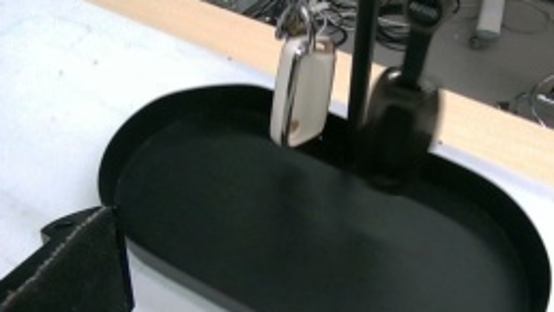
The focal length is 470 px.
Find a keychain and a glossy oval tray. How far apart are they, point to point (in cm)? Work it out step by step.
Keychain: pixel (301, 91), depth ≈ 26.2 cm
Glossy oval tray: pixel (396, 282), depth ≈ 29.4 cm
Gap in the image plane ≈ 12.8 cm
Depth gap = 29.4 − 26.2 = 3.2 cm
Straight-line distance = √(gap in the image plane² + depth gap²) = √(12.8² + 3.2²) = 13.2 cm
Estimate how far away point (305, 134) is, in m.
0.29
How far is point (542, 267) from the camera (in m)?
0.28
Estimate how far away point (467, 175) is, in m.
0.31
